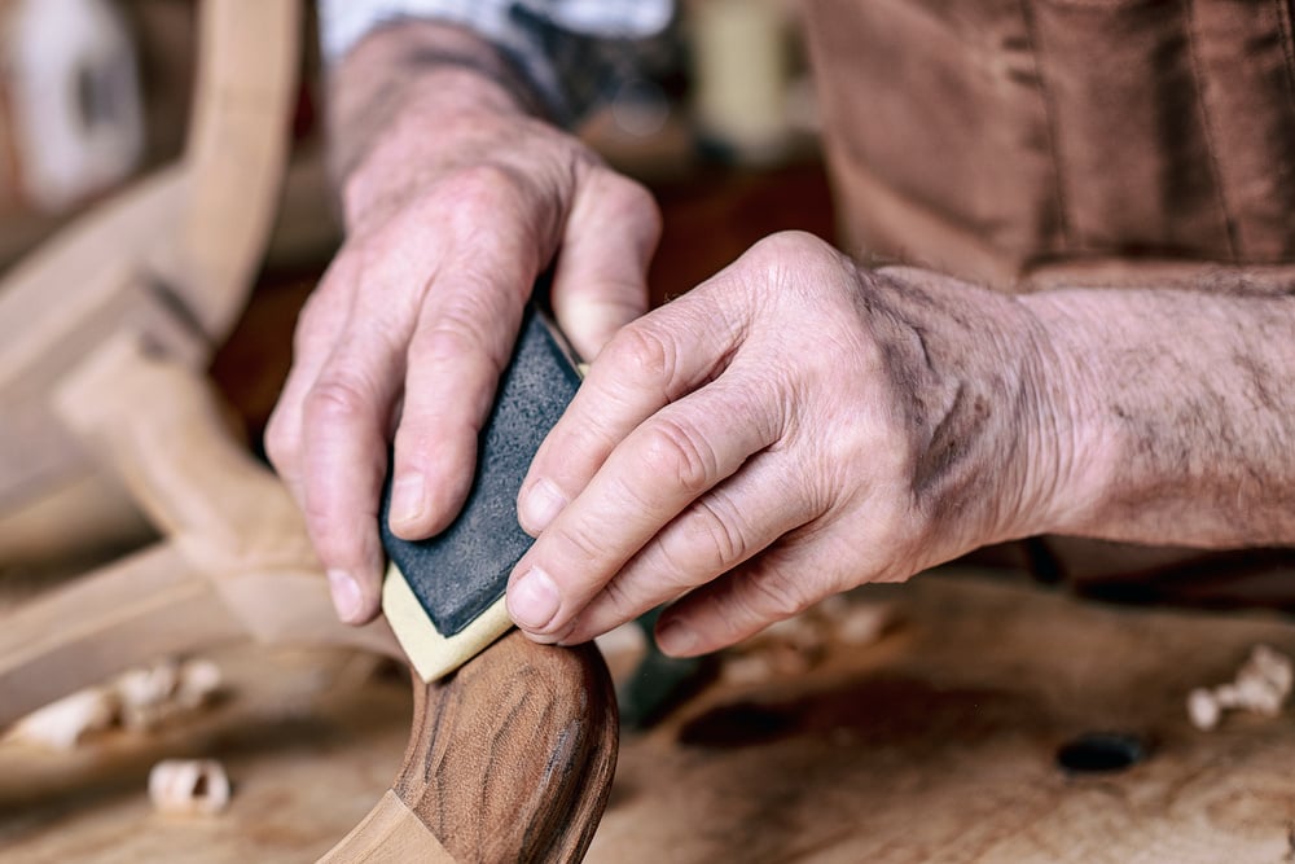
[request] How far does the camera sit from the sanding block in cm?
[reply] 47.0
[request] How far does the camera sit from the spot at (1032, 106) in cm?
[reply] 60.8
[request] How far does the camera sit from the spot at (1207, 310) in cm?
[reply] 49.5
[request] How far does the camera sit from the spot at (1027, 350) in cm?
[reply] 47.5
